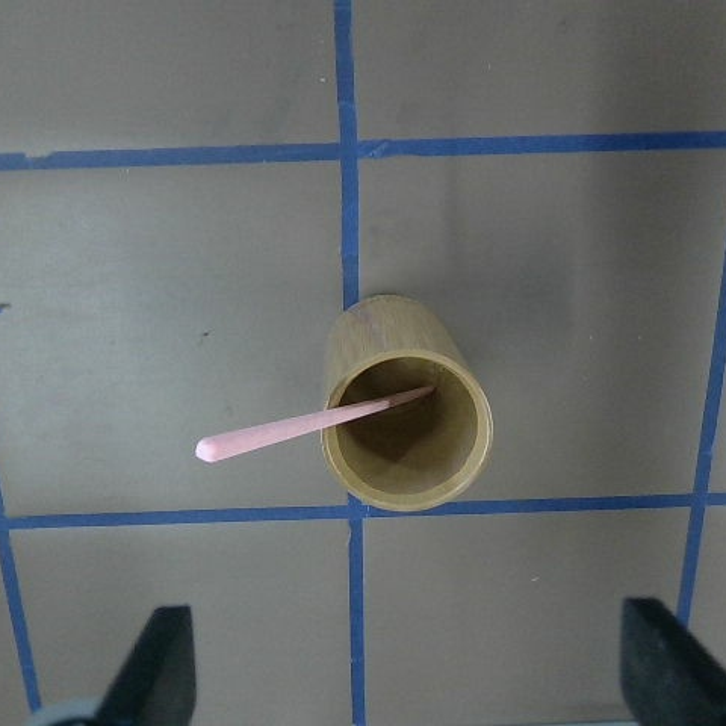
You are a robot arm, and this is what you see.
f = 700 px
Could you tell me how far to the left or right the chopstick located at (301, 427) is from the fingers? Answer: Left 32 millimeters.
How far in front of the end effector tip, along its axis, is the chopstick located at (301, 427)? Answer: 131 millimeters.
in my own camera frame should I move up or down so I'm pointing straight at the chopstick located at (301, 427) Answer: Up.
